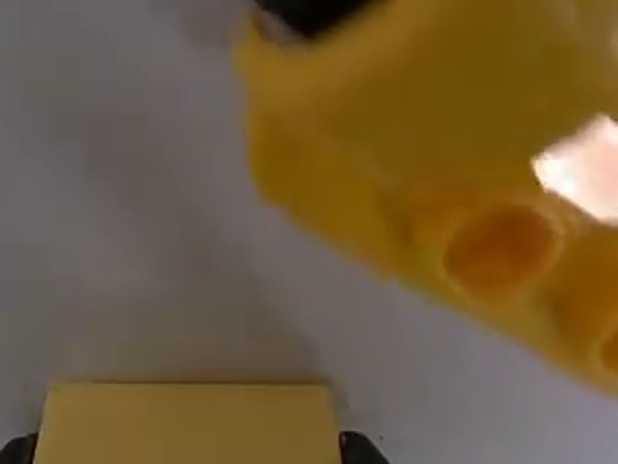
* **the spot at pixel 212,282 → the spot at pixel 354,230 length (metres):** 0.031
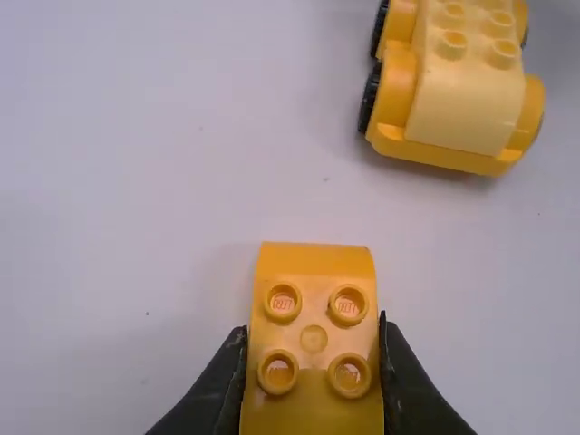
* **the spot at pixel 78,225 → the car located at 460,100 length (metres):** 0.133
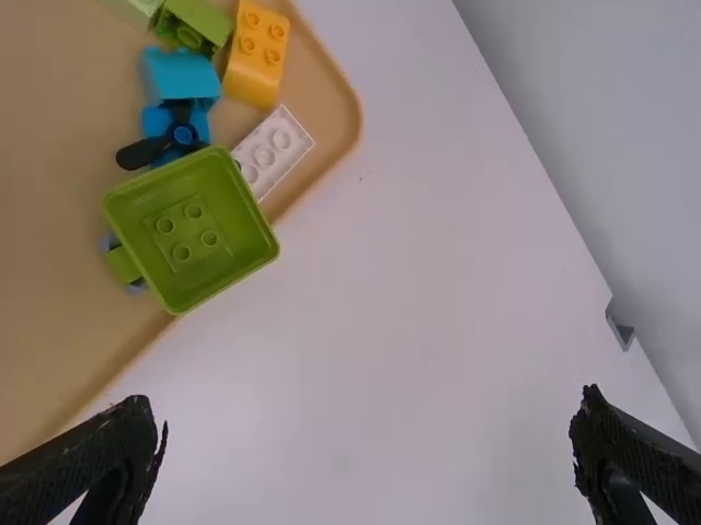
* **the green box-shaped block located at 192,229 → the orange-yellow block located at 257,53 length (metres):** 0.114
